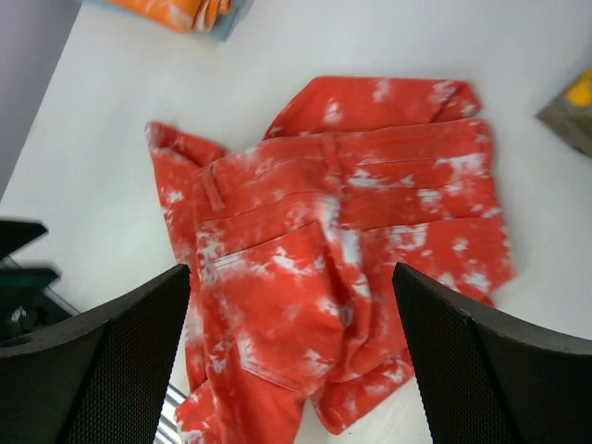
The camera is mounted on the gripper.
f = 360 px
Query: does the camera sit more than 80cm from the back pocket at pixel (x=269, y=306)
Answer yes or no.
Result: no
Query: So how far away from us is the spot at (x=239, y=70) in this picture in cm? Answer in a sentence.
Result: That's 49.8cm.
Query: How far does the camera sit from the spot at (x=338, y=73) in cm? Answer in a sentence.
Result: It's 45.5cm away.
